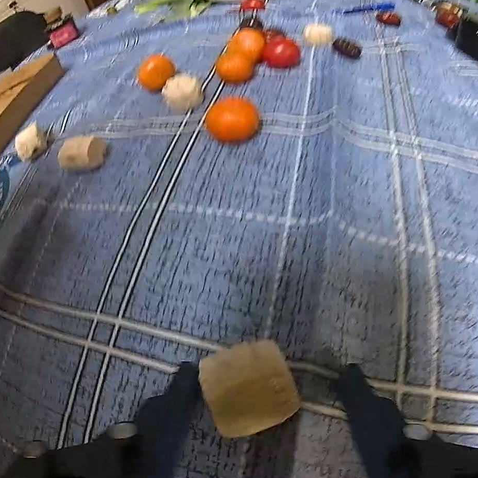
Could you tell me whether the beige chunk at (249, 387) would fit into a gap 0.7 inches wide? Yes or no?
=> No
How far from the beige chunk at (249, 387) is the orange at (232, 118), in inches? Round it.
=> 6
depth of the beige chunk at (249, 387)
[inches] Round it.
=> 4
